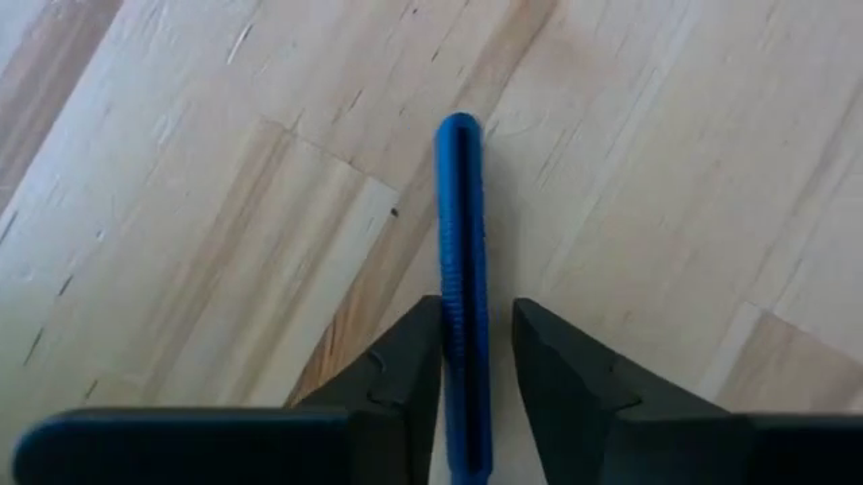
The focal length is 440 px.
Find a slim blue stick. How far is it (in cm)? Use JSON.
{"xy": [460, 243], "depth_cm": 10.0}
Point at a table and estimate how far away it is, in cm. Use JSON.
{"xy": [202, 202], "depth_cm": 11.1}
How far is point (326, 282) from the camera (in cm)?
11.1
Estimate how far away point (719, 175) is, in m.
0.110
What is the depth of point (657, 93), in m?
0.110
